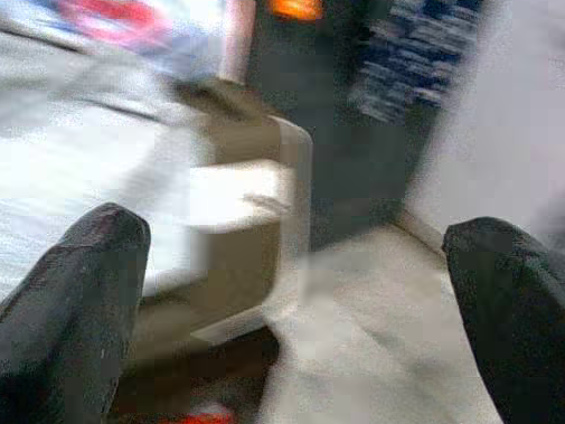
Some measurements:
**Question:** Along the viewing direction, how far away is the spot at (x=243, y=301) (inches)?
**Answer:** Its depth is about 16.8 in.

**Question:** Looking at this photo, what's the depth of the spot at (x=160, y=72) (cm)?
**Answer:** Maybe 38.2 cm.

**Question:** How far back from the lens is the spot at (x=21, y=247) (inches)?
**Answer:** The spot at (x=21, y=247) sits about 10.0 in away.

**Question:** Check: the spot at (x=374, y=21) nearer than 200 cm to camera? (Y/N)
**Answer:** Y.

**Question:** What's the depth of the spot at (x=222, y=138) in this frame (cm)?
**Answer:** Roughly 38.0 cm from the viewpoint.

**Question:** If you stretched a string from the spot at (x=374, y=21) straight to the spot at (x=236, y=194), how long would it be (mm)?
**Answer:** roughly 614 mm

